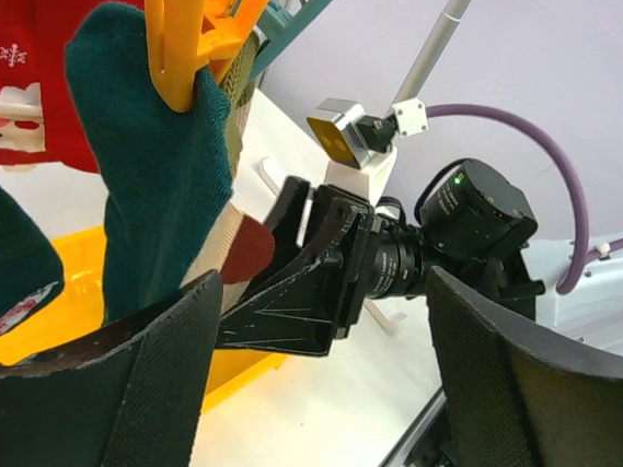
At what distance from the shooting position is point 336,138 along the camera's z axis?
0.893ft

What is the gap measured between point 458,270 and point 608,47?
48.6 cm

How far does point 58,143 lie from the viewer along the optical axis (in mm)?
334

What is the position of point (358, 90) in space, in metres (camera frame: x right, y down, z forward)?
(0.094, -0.286, 0.843)

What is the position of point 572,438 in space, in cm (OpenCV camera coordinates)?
(3.7, 2.9, 6.0)

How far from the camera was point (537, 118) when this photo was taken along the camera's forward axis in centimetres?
65.5

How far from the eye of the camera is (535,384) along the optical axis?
69 millimetres

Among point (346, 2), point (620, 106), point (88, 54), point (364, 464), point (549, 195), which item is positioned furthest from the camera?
point (346, 2)

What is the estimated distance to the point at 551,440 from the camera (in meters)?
0.065

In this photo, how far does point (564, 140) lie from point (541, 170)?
2.24 inches

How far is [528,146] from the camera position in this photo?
0.676m

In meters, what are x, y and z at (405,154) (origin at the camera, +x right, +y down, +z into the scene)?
(0.183, -0.153, 0.825)

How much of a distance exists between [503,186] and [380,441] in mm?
365

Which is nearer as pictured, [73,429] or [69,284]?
[73,429]

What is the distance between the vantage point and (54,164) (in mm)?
612

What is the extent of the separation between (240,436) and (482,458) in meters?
0.424

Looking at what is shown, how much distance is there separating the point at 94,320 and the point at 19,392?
0.488 meters

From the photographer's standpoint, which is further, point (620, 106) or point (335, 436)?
point (620, 106)

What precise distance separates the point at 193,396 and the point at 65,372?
0.190 feet

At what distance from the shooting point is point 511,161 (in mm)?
701

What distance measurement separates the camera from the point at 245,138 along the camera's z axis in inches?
32.23

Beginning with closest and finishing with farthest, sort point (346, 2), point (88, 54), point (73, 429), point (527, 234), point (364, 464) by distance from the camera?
point (73, 429) → point (88, 54) → point (527, 234) → point (364, 464) → point (346, 2)

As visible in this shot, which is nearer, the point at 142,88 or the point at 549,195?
the point at 142,88
